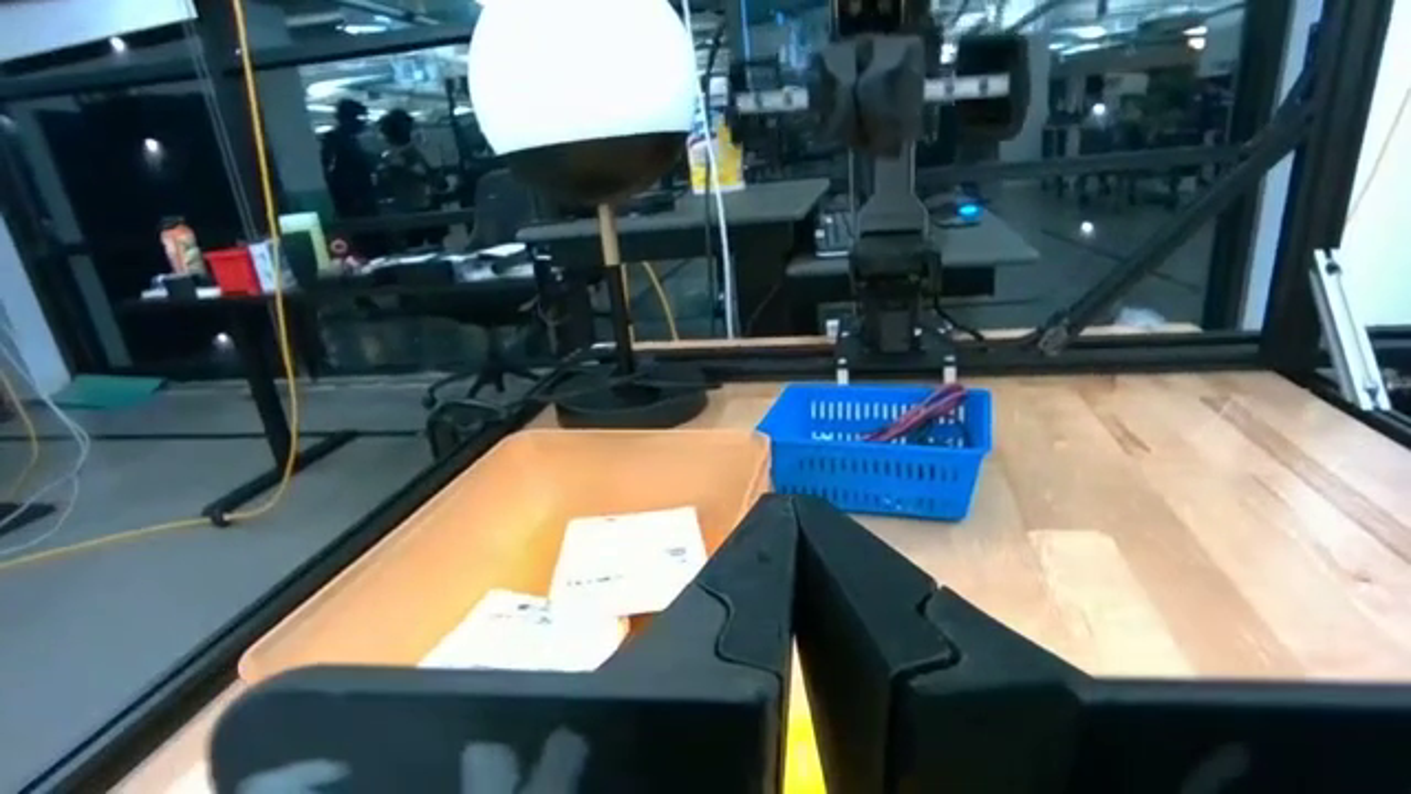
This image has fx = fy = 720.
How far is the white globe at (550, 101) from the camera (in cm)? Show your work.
Actual size ~ 18.9 cm
Opposite edges: (472, 101), (695, 101)
Size in the image = 695 - 472 = 223 px
Distance = focal length * actual size / size in the image = 720 * 18.9 / 223 = 61.0 cm
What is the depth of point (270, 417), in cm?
281.6
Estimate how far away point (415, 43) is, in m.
3.514
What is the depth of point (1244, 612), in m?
0.361
